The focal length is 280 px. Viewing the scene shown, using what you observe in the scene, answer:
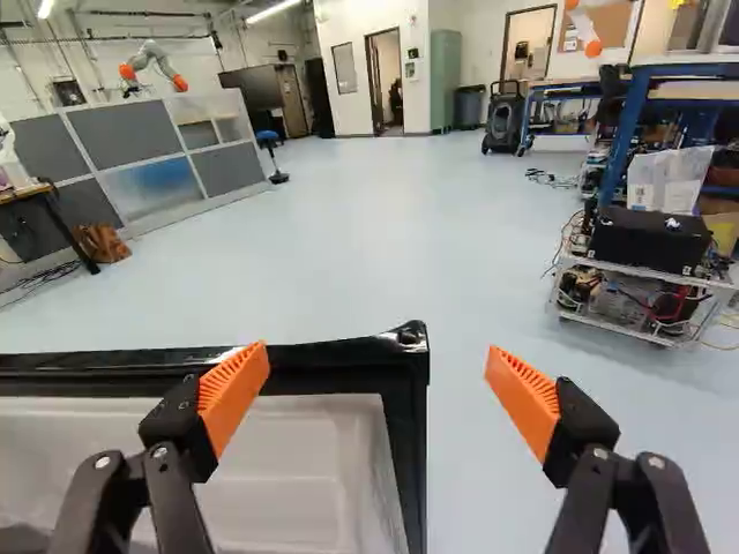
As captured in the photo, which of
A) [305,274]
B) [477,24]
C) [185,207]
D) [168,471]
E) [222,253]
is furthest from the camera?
[477,24]

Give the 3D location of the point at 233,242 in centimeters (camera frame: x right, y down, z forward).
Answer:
(-134.2, -42.0, 251.7)

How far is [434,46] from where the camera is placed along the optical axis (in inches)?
215.42

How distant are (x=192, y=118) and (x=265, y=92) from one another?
15.114ft

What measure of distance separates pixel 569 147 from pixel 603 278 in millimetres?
4453

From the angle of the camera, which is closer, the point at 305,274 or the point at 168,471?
the point at 168,471

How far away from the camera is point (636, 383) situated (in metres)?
0.976

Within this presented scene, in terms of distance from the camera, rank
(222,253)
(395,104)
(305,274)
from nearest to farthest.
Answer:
(305,274), (222,253), (395,104)

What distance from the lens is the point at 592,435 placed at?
4.19 inches

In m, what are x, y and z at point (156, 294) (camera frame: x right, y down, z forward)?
(-1.543, 0.041, 1.884)

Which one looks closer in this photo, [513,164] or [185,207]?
[185,207]

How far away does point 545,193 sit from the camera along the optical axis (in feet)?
8.990

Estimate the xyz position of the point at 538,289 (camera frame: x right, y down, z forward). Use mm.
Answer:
(859, 2, 1495)

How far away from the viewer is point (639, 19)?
14.891 feet

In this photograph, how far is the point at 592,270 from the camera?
120.7 centimetres

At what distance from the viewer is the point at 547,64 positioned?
5237 mm

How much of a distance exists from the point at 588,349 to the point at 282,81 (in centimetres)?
884.9

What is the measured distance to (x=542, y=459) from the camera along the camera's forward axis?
12.2 cm

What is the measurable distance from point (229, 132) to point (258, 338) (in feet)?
10.579

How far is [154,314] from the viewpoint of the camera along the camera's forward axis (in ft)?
5.578

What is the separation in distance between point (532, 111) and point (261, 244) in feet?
13.733

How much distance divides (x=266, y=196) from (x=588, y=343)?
12.447 feet

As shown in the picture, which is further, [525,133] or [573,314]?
[525,133]
